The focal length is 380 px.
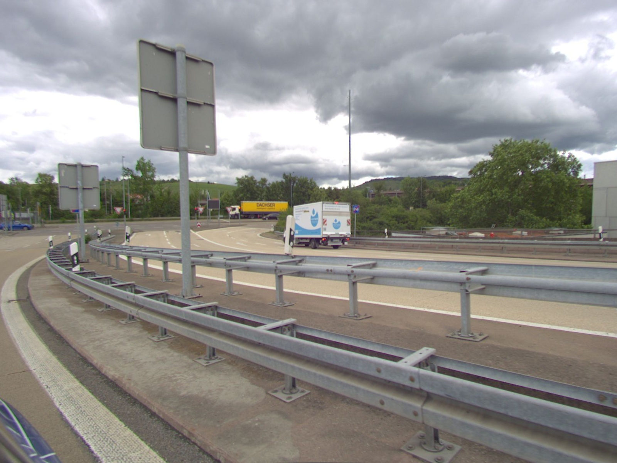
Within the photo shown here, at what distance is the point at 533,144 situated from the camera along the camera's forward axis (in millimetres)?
49057

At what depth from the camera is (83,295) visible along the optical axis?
8.99 m

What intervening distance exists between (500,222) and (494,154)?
403 inches

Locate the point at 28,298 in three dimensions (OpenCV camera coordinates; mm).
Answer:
(-6486, 1509, 9169)

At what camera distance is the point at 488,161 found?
58034 millimetres

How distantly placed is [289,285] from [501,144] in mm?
56702

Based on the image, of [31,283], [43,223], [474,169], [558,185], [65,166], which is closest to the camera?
[31,283]

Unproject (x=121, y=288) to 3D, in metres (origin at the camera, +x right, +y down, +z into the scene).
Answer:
(-3.74, 1.11, 7.86)

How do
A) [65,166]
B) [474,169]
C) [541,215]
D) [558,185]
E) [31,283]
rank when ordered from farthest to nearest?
[474,169], [541,215], [558,185], [65,166], [31,283]

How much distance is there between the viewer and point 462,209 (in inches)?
2113

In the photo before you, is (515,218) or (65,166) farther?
(515,218)

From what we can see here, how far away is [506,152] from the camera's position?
50.1 meters

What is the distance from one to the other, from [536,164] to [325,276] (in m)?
52.8

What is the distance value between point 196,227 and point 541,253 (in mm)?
56019

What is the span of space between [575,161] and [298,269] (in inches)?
2221

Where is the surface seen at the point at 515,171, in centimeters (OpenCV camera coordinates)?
(2706, -760, 4946)

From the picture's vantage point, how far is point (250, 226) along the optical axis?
71706mm

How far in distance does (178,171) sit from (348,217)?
62.6 ft

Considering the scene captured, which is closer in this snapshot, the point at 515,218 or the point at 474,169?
the point at 515,218

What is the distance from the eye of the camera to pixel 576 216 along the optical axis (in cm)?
4759

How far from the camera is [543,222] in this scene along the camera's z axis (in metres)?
49.0

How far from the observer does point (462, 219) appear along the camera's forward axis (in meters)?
55.2

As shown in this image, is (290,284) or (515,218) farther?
(515,218)
